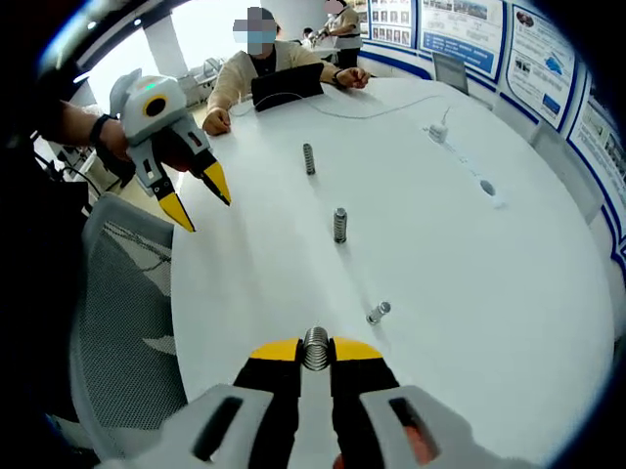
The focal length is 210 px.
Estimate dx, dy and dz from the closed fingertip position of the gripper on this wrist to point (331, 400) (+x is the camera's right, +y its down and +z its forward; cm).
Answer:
(1.1, 10.5, 4.5)

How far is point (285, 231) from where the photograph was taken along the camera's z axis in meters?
0.28

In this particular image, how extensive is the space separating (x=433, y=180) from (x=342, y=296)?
26.0 cm

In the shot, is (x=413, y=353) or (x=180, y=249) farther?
(x=180, y=249)

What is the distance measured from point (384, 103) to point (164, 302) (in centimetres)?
72.5

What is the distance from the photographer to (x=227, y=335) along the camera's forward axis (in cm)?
21.5

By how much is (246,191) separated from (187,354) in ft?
0.90

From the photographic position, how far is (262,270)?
256mm

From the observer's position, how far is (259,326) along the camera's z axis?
0.22 metres

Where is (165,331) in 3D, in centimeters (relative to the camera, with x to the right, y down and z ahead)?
(-24.1, 14.2, 23.9)

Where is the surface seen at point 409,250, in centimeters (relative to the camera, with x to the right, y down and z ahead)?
(12.0, 1.1, 25.0)

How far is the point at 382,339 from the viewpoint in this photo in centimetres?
20.0

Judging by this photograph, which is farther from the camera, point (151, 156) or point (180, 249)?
point (180, 249)

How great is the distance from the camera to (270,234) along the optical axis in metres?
0.28

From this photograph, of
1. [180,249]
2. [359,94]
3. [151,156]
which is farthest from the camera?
[359,94]

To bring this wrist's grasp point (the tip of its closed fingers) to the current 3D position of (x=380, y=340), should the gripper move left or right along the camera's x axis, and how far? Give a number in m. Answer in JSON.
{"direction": "right", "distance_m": 0.065}

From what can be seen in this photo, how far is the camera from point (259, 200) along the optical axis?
31.8 cm

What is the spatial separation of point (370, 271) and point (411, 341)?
3.90 inches

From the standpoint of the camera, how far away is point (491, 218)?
261mm

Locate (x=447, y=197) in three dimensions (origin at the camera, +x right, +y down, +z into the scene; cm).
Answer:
(21.7, -7.4, 28.9)

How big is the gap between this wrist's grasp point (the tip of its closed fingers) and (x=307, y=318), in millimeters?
99

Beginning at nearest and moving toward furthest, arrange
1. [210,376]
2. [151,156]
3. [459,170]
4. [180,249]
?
[151,156]
[210,376]
[180,249]
[459,170]

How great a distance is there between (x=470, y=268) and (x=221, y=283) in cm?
34.2

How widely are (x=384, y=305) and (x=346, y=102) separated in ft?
1.88

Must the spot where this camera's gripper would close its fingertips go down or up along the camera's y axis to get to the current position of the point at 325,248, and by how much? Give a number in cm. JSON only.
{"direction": "up", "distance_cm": 5.4}

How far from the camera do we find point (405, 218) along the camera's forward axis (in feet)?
0.90

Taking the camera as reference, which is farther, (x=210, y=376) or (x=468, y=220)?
(x=468, y=220)
